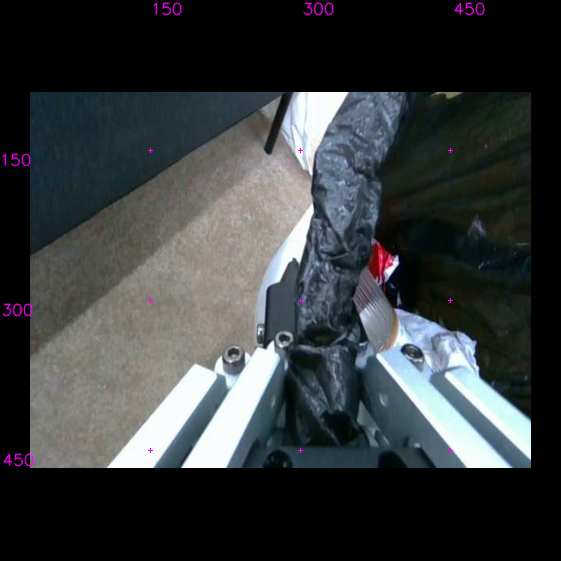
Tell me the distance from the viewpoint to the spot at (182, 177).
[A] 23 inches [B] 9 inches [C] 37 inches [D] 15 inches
A

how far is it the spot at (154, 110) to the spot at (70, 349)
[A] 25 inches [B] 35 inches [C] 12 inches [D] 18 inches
C

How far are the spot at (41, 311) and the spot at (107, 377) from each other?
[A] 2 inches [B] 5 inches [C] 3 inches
B

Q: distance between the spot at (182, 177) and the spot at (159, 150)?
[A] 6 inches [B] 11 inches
B

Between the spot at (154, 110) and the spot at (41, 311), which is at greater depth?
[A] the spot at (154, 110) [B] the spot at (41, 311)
B

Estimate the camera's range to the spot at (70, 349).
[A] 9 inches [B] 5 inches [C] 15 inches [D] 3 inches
C

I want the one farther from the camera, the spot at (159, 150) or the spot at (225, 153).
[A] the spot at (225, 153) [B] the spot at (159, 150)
A

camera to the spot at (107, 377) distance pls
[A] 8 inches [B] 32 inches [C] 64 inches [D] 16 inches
D

